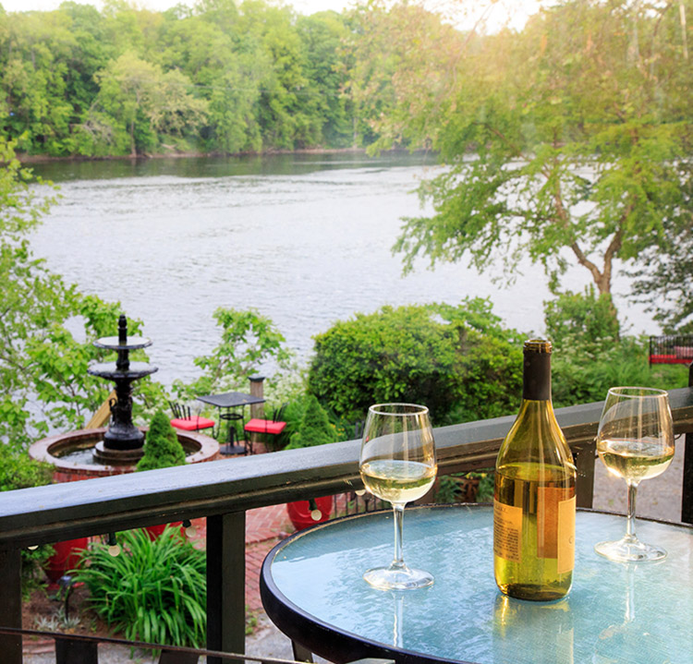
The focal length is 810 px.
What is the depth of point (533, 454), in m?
0.750
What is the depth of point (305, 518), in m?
4.230
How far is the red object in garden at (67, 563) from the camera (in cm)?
368.9
